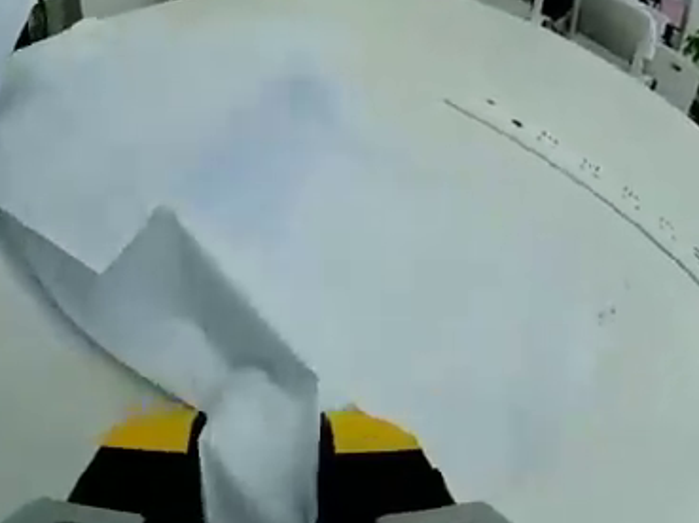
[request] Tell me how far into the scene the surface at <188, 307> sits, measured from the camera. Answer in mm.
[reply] 120mm.
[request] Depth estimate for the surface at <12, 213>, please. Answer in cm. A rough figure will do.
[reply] 15cm.
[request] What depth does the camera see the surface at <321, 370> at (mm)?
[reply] 137mm.
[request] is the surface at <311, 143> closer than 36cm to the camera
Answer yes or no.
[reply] Yes.
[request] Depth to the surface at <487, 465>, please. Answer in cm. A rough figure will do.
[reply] 12cm.
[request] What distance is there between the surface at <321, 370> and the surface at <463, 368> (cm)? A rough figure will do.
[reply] 5cm.
